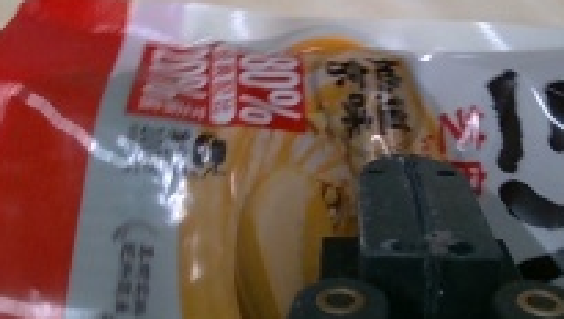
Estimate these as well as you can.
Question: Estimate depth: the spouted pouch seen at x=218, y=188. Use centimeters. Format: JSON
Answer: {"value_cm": 9.6}

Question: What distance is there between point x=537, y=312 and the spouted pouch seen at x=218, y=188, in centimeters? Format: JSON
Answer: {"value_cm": 5.1}

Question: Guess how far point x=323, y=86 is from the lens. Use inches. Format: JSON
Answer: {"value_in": 3.9}

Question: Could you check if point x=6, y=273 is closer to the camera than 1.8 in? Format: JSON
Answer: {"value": false}

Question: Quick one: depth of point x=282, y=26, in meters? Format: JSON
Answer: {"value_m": 0.132}

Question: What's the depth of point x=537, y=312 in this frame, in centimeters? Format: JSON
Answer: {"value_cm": 6.7}

